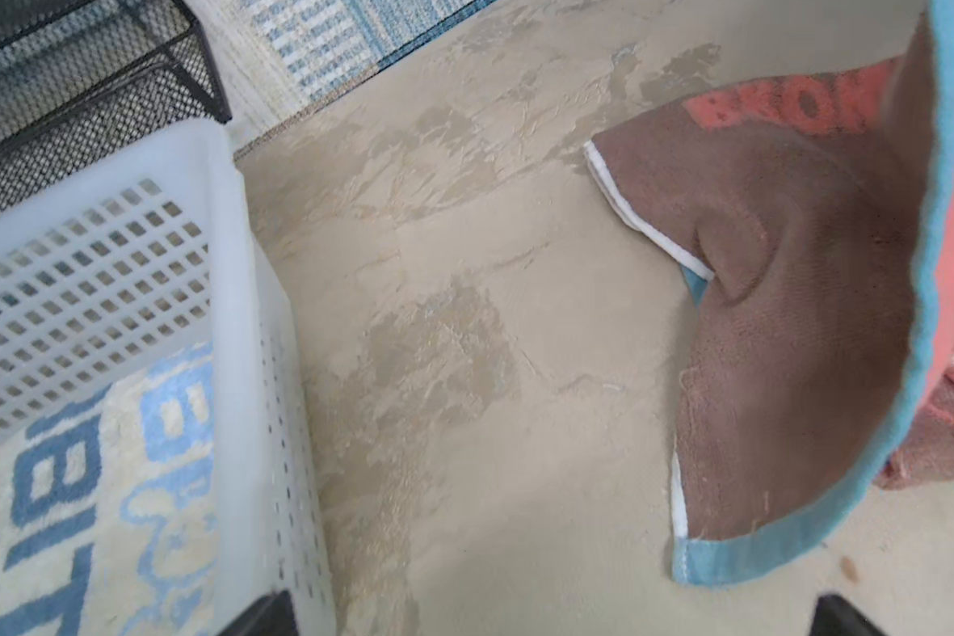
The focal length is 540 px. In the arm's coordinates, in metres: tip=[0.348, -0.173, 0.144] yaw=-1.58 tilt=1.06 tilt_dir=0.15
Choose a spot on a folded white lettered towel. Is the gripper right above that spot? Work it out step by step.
Folded white lettered towel: pixel (42, 528)
Going straight down, the gripper lands at: (649, 603)
Gap right in the image ≈ -0.245 m
Gap up in the image ≈ 0.030 m
Image right, in the arm's axes = (cos(yaw), sin(yaw)) = (cos(-1.58), sin(-1.58)) = (-0.009, -1.000)
Image up, in the arm's axes = (-sin(yaw), cos(yaw)) = (1.000, -0.009)
Move = gap right · image right + gap up · image up = -0.245 · (-0.009, -1.000) + 0.030 · (1.000, -0.009) = (0.032, 0.245) m
New position = tip + move = (0.348, -0.173) + (0.032, 0.245) = (0.380, 0.072) m
Length of the move = √(0.032² + 0.245²) = 0.247 m
Lined up (within 0.02 m)? 0.247 ≥ 0.02, so no
